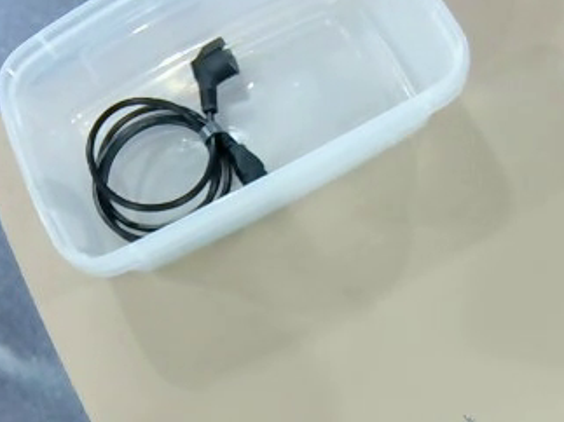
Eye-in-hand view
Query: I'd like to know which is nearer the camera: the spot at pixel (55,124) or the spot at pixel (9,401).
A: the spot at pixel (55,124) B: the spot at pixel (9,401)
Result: A
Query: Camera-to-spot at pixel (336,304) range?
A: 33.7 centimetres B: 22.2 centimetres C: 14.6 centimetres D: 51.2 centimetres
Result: D
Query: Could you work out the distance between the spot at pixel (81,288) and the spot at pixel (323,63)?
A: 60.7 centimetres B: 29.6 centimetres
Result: B
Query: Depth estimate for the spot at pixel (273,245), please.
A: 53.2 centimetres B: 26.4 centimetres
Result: A
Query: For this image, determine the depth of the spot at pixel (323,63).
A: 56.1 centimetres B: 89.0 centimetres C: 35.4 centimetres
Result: A
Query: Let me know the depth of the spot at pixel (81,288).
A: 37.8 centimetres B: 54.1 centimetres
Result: B
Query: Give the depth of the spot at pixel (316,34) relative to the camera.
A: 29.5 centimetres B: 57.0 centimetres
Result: B
